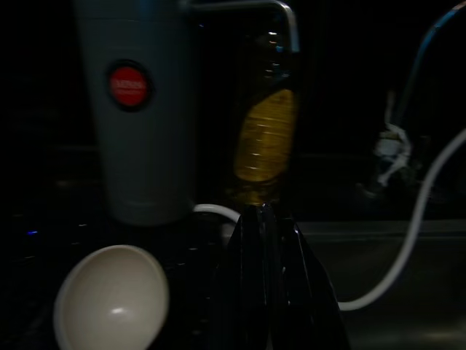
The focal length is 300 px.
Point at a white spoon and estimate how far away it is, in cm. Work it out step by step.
Location: (111, 296)
Opposite edges: (57, 297), (169, 297)
Apparent size = 169 - 57 = 112 px
Physical size ≈ 7.2 cm
Distance from the camera = focal length × physical size / apparent size = 300 × 7.2 / 112 = 19.3 cm
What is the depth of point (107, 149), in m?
0.302
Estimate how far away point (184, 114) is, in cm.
30.0
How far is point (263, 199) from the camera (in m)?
0.421
